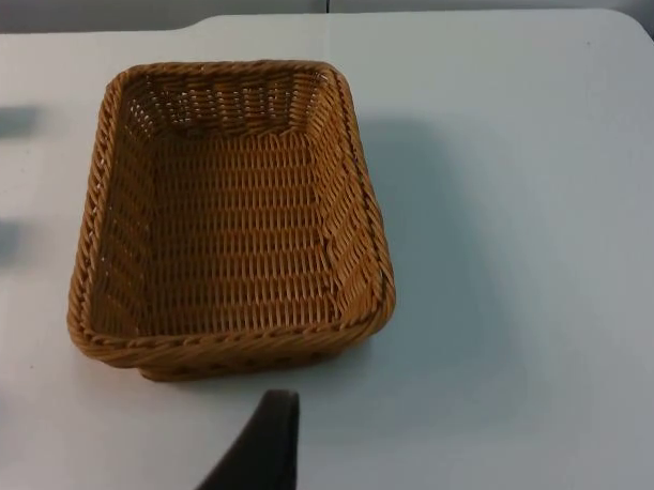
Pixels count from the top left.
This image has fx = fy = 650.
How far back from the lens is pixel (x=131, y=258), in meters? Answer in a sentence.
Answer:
Pixel (x=131, y=258) sits 0.460 m from the camera.
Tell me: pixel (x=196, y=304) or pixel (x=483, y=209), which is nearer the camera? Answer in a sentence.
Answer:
Pixel (x=196, y=304) and pixel (x=483, y=209) differ in depth, and the closer of them is pixel (x=196, y=304).
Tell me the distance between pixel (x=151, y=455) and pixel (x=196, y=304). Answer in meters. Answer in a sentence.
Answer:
The 3D distance between pixel (x=151, y=455) and pixel (x=196, y=304) comes to 0.110 m.
